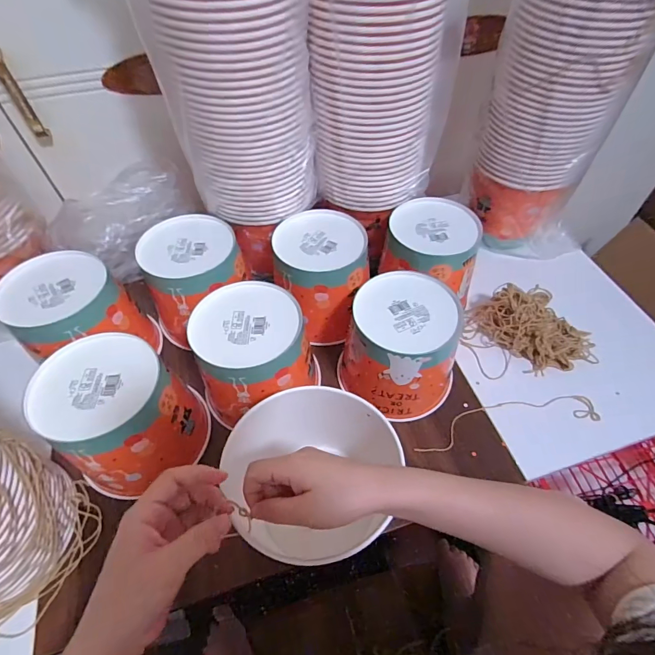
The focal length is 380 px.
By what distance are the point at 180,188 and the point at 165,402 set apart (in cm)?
37.2

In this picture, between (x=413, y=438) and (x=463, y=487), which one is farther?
(x=413, y=438)

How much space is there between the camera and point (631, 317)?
0.655 meters

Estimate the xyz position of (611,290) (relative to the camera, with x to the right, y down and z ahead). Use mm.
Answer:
(522, -63, 687)

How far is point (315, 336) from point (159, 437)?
9.97 inches

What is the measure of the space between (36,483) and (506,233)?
755 millimetres

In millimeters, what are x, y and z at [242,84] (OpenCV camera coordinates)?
(-88, -253, 437)

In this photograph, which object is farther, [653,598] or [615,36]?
[615,36]

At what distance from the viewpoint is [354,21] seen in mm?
431

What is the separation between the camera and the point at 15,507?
1.180 feet

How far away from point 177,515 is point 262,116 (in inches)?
16.59

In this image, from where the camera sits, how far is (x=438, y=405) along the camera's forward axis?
523mm

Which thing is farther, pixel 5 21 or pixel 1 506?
pixel 5 21

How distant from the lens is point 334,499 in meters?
0.273

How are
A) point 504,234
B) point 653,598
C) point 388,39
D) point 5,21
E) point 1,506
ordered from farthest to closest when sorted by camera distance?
1. point 504,234
2. point 5,21
3. point 388,39
4. point 1,506
5. point 653,598

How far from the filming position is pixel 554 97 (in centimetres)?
51.4

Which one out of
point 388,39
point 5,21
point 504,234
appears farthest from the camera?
point 504,234

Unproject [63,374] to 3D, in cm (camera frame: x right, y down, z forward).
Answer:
(-28.0, 5.3, 42.0)

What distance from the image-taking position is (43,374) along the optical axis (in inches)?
16.50

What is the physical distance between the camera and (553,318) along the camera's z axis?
584 millimetres

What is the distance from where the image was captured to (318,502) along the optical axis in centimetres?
27.5

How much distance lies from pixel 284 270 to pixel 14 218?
14.10 inches

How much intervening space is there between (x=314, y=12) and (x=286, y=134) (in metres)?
0.118
